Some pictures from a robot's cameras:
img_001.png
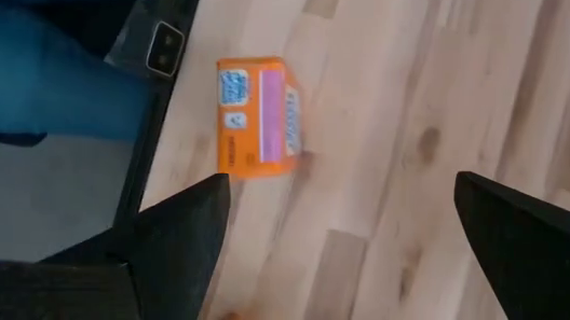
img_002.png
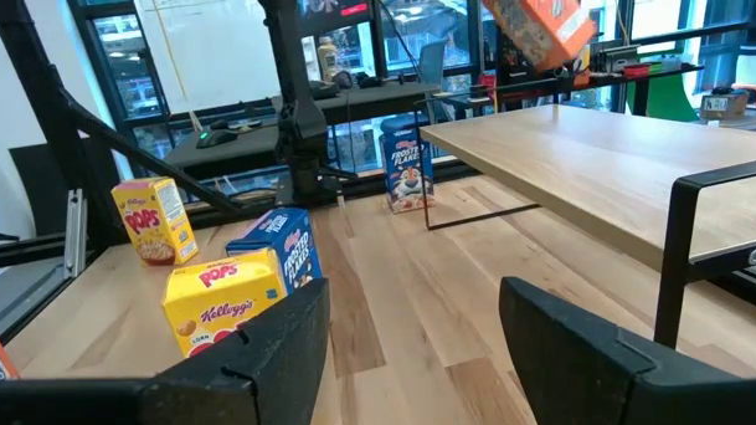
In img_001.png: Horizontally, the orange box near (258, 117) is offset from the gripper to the left.
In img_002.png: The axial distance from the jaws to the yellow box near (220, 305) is 12.7 cm.
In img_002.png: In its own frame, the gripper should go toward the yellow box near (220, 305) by 11.5 cm left and 8.4 cm down.
